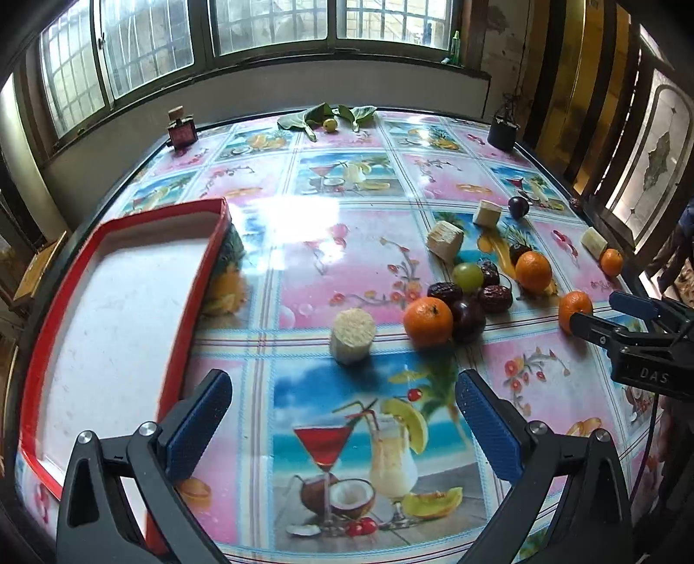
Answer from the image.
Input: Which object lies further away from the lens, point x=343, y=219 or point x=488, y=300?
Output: point x=343, y=219
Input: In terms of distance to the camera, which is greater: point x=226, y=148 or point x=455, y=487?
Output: point x=226, y=148
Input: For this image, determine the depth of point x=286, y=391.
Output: approximately 16 cm
